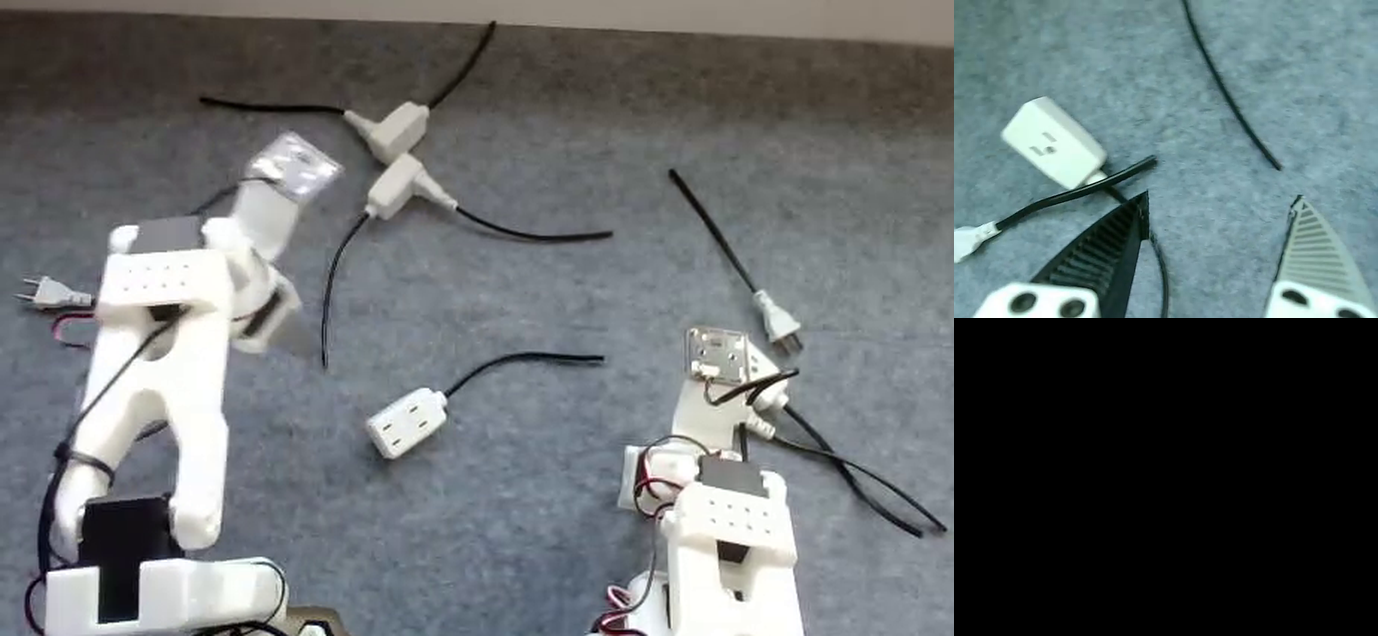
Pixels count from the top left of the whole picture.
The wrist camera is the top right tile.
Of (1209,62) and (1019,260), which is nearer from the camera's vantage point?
(1209,62)

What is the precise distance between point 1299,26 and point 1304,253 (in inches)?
4.30

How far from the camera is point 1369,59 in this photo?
142 mm

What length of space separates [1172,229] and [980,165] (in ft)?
0.43

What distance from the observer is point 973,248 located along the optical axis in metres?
0.21

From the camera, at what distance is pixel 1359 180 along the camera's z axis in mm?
155

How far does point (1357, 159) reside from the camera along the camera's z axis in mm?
153

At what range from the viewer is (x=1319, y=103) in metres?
0.15

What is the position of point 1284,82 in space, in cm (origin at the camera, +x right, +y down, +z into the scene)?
(6.0, -3.8, 15.1)

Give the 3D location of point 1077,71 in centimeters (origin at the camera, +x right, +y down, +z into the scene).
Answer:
(-5.0, -5.0, 16.9)

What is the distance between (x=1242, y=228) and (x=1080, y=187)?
0.10 metres

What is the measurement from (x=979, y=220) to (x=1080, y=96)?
11.6cm

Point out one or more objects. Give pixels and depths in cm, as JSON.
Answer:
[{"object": "white cube socket", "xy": [1054, 141], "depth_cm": 15.8}]

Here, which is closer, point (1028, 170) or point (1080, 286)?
point (1080, 286)

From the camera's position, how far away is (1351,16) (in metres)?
0.14

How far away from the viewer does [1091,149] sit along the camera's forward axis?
160 millimetres

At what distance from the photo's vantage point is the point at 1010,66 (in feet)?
0.58

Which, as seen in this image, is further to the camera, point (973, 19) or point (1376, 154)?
point (973, 19)
